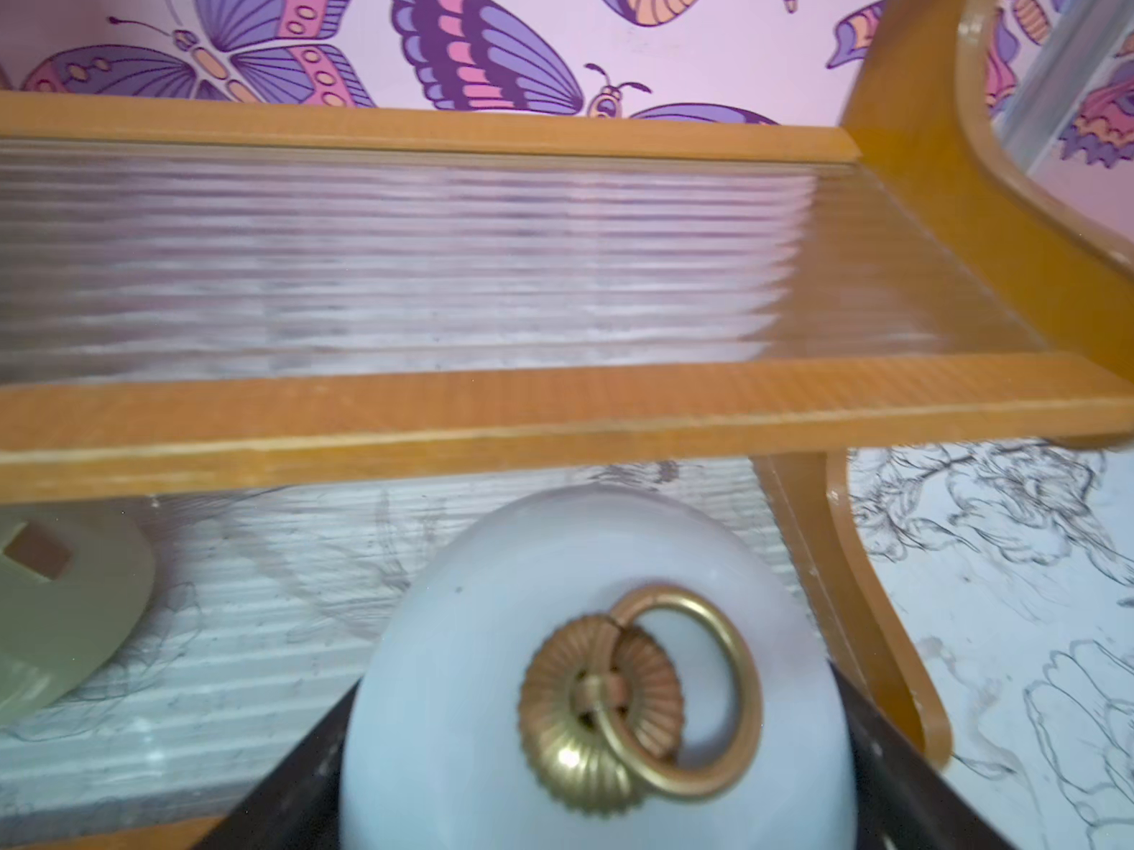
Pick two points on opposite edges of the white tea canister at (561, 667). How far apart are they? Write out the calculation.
Real size ≈ 7.6 cm
Endpoints: (368, 667), (831, 667)
Apparent size = 831 − 368 = 463 px
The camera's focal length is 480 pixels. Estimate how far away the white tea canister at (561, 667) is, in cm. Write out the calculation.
Depth = focal length × real size ÷ apparent size = 480 × 7.6 ÷ 463 = 7.9 cm
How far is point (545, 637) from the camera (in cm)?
7.5
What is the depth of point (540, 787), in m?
0.07
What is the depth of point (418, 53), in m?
0.41
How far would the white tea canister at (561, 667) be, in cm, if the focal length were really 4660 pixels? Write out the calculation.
Depth = focal length × real size ÷ apparent size = 4660 × 7.6 ÷ 463 = 76.5 cm
